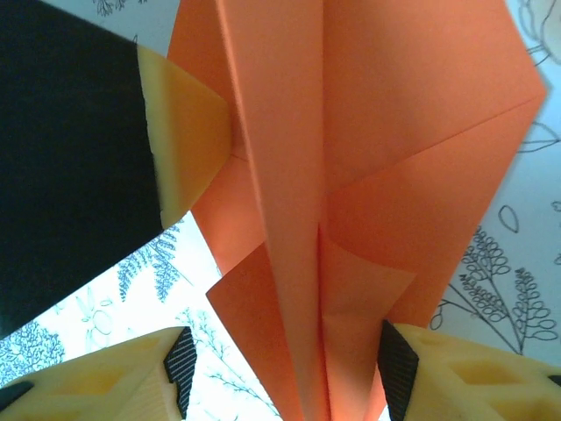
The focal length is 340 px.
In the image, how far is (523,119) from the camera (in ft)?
0.26

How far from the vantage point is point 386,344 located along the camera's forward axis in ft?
0.29

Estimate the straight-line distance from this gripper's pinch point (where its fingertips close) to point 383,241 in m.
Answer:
0.04

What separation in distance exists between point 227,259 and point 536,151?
0.09 m

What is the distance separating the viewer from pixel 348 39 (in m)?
0.09

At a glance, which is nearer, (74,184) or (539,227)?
(74,184)

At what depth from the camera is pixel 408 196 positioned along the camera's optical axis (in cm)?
9.0

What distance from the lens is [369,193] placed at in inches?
3.70

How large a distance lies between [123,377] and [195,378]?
0.07 meters

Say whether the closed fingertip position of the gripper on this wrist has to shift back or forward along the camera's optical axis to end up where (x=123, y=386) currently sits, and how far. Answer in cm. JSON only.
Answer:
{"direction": "back", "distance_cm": 3.2}

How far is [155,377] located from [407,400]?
0.05 m

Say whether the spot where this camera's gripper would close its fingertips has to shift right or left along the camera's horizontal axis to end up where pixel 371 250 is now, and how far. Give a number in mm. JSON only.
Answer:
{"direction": "right", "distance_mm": 23}

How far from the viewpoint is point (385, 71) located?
87mm

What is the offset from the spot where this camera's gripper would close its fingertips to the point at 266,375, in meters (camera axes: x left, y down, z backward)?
(0.006, 0.013, -0.008)

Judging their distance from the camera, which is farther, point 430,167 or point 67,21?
point 430,167

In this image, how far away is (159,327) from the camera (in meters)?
0.13

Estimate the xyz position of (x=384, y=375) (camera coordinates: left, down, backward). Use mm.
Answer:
(-27, 44, -90)

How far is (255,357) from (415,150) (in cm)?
7.3

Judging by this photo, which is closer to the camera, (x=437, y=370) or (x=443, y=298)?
(x=437, y=370)

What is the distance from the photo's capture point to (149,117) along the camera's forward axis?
64 mm

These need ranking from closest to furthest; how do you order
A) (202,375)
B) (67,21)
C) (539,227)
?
(67,21), (539,227), (202,375)

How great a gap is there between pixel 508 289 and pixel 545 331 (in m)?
0.01

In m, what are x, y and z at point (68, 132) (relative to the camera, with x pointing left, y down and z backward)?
(0.035, -0.013, -0.055)

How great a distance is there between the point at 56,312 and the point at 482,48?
0.597 ft

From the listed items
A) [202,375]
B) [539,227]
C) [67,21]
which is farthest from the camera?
[202,375]

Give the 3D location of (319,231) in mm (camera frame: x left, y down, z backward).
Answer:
(-10, 6, -93)

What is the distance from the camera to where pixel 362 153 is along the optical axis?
9.3 cm
